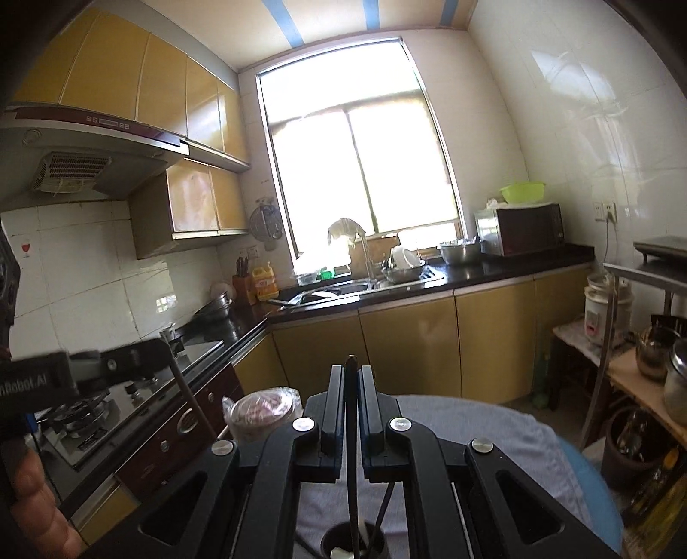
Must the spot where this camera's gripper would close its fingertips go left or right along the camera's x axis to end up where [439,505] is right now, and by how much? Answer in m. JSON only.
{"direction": "right", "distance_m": 0.020}

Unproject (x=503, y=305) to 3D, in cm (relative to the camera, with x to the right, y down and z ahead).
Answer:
(69.5, 0.9, 103.8)

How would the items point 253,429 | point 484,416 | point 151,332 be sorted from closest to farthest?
point 253,429, point 484,416, point 151,332

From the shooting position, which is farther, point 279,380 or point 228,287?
point 228,287

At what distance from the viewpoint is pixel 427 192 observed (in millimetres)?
1544

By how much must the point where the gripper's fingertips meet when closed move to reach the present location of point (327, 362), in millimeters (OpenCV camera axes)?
(-98, 239, 1076)

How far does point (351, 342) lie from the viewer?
116.7 cm

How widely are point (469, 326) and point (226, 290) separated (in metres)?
1.377

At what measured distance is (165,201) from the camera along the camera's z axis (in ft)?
2.981

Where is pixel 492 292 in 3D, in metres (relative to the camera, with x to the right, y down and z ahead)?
(0.629, -0.049, 1.033)

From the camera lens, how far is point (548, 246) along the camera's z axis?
3.559ft

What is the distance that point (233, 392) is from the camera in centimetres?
81.9

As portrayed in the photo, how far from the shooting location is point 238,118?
4.621 ft

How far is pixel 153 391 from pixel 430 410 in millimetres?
749

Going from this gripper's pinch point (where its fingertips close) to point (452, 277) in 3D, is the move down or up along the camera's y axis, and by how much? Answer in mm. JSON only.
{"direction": "up", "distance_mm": 155}

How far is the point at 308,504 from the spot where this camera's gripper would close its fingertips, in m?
0.428

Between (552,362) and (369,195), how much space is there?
1.455m

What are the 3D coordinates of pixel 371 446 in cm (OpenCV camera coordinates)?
(0.7, 4.4, 7.4)

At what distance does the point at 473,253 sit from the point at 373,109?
1.167 metres

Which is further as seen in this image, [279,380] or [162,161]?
[279,380]

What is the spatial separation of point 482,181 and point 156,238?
73.57 inches

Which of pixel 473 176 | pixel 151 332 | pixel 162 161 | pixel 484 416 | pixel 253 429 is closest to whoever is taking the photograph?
pixel 253 429

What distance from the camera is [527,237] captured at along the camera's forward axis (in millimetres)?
1091

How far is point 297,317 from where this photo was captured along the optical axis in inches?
46.12

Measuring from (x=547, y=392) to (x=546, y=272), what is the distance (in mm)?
629

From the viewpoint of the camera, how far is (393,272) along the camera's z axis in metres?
1.329
